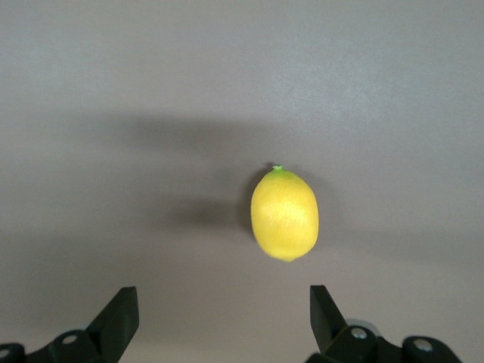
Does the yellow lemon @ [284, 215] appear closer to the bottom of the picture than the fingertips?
no
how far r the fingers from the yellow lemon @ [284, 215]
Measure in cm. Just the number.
9
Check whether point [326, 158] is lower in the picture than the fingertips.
no
